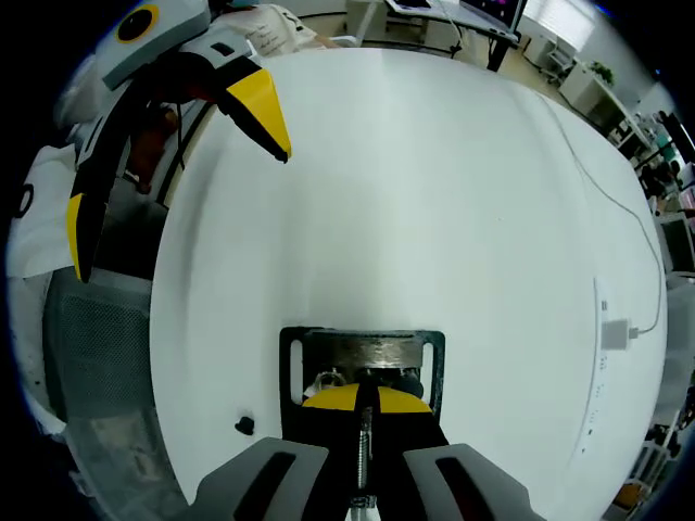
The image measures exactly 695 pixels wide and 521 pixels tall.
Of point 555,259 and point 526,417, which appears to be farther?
point 555,259

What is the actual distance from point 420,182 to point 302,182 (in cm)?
11.9

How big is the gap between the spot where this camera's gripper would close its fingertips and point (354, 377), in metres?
0.013

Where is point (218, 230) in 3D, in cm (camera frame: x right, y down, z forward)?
(-14.3, -4.7, 20.5)

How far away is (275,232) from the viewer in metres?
0.203

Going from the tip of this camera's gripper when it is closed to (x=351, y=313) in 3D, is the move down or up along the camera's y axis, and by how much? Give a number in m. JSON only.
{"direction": "up", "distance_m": 0.031}

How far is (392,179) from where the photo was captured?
213 mm

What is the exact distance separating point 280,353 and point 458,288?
0.164 meters

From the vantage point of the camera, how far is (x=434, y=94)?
245 millimetres

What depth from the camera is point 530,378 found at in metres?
0.173

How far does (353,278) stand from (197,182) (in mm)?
230

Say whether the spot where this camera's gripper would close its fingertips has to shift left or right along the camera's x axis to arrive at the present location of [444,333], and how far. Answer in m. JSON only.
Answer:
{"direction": "right", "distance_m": 0.071}

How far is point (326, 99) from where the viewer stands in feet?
0.794

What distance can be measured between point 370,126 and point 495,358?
281 millimetres

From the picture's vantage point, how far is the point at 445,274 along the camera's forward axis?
19.4 cm

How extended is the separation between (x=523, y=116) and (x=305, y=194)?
390 millimetres

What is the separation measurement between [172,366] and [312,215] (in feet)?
0.733

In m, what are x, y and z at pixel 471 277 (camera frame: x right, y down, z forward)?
(0.105, 0.001, 0.194)

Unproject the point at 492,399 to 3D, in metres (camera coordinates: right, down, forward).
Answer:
(0.130, 0.119, 0.170)

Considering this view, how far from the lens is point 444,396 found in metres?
0.173

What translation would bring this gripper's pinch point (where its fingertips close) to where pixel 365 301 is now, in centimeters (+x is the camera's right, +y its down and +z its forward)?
(0.3, -4.1, 6.5)

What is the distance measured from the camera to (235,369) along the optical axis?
178mm

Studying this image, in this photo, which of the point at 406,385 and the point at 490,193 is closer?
the point at 406,385

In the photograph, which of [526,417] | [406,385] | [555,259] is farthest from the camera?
[555,259]

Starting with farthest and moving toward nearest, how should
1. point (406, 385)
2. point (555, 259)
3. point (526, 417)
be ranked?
1. point (555, 259)
2. point (526, 417)
3. point (406, 385)

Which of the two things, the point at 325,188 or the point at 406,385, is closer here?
the point at 406,385

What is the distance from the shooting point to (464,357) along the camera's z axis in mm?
180
